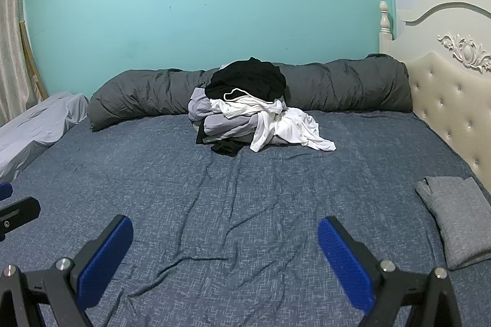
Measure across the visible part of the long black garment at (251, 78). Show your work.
Actual size ≈ 31.8 cm
Edges: (211, 77), (285, 80)
Size in pixels = √((285 - 211)² + (80 - 77)²) = 74 px
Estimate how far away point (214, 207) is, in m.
0.572
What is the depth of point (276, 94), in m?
0.833
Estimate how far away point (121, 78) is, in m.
1.120
